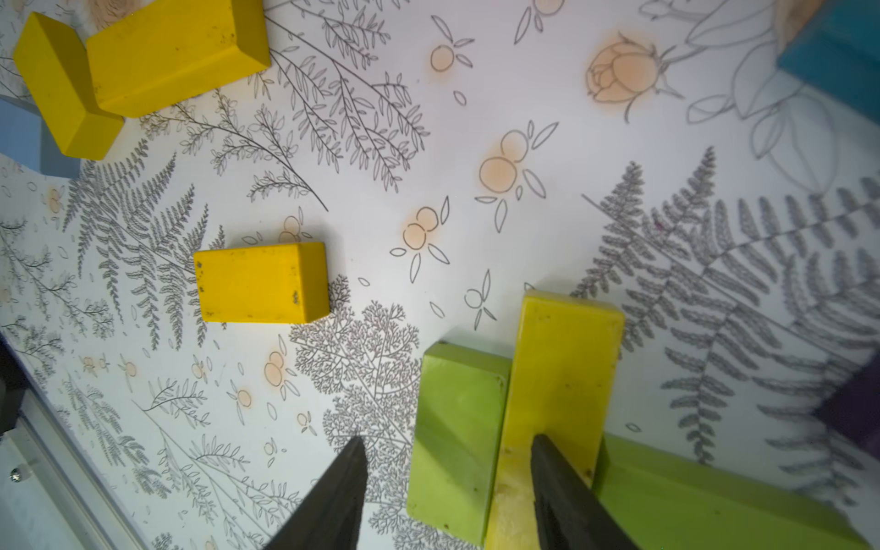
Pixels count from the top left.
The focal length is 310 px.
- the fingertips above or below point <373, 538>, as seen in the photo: above
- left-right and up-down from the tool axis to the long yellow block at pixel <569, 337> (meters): right 0.036, up 0.032
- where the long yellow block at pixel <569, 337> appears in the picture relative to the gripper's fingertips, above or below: above
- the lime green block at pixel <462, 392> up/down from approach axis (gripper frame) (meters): up 0.009
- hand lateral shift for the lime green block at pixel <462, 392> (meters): right 0.006
